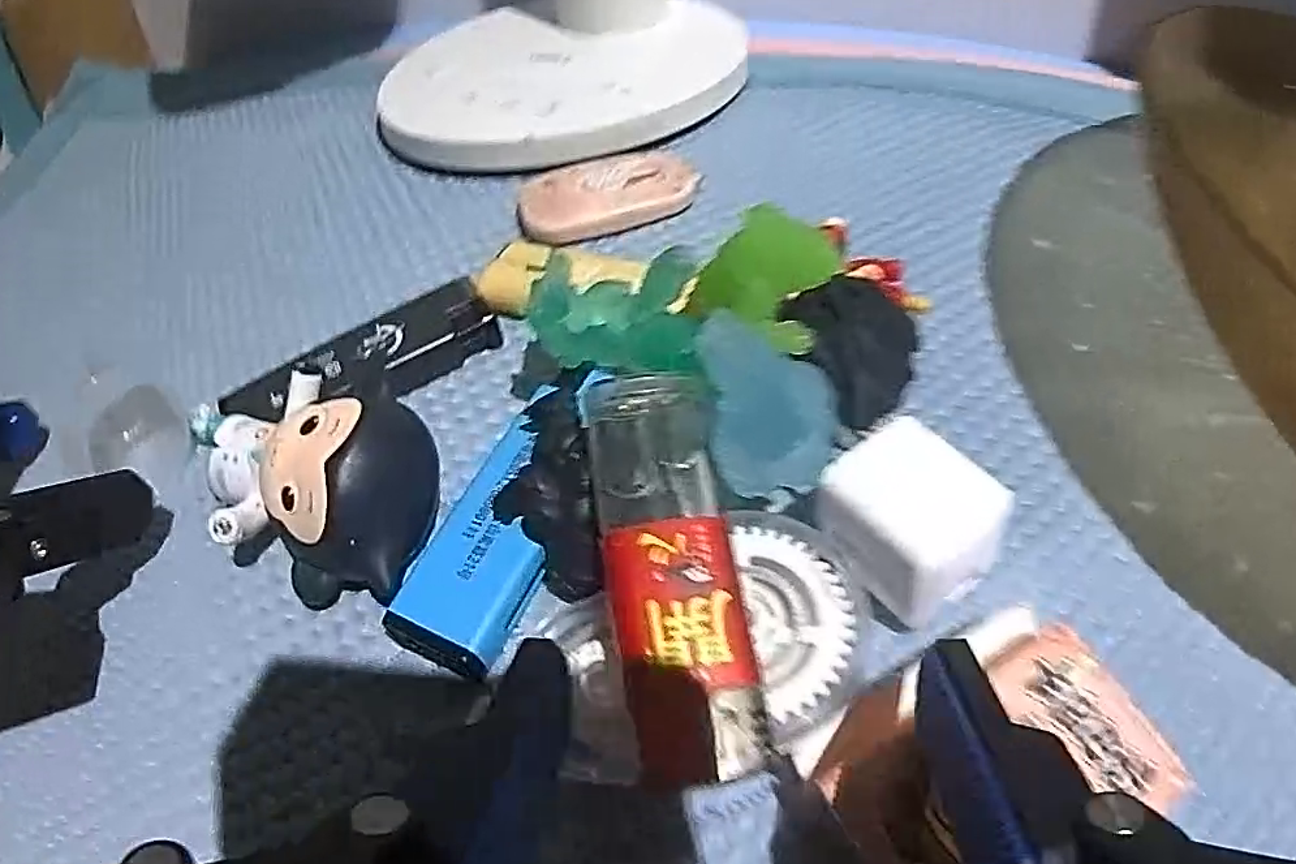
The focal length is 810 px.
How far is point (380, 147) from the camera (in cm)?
29.2
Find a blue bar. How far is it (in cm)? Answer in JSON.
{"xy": [473, 557], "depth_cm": 15.9}
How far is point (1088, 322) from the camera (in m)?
0.216
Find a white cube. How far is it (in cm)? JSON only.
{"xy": [917, 518], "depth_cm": 14.4}
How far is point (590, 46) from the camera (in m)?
0.306
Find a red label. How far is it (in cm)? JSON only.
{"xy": [680, 585], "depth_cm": 13.4}
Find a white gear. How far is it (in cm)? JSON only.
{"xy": [793, 610], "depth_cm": 14.8}
